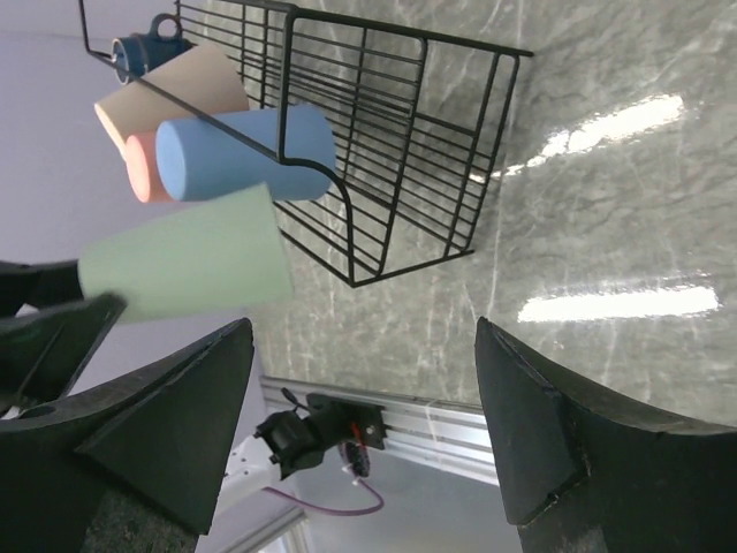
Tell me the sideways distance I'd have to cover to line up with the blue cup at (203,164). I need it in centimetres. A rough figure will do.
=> 12 cm to the left, more or less.
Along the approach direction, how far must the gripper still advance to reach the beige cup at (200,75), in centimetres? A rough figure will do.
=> 35 cm or so.
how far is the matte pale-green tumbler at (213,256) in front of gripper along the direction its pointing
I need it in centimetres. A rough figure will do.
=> The matte pale-green tumbler at (213,256) is 11 cm ahead.
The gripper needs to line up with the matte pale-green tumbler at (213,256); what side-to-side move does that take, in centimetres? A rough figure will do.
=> Maybe 10 cm to the left.
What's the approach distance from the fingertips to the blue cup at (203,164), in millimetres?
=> 194 mm forward.
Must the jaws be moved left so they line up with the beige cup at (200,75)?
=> Yes
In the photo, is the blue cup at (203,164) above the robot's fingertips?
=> Yes.
